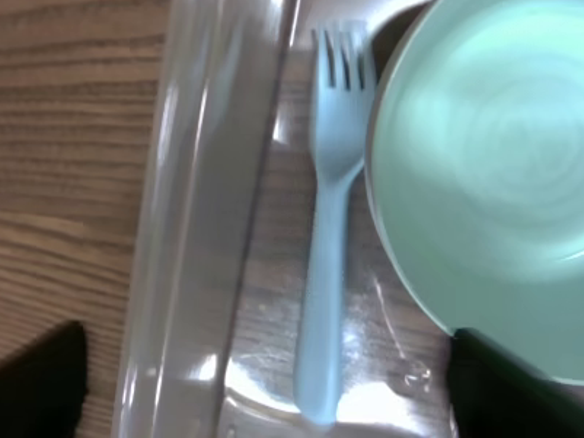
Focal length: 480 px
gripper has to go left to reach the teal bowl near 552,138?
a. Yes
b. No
b

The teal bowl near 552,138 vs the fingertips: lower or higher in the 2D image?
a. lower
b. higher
b

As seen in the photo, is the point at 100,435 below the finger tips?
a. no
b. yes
b

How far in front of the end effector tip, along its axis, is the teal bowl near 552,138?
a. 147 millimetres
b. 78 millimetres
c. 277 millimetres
b

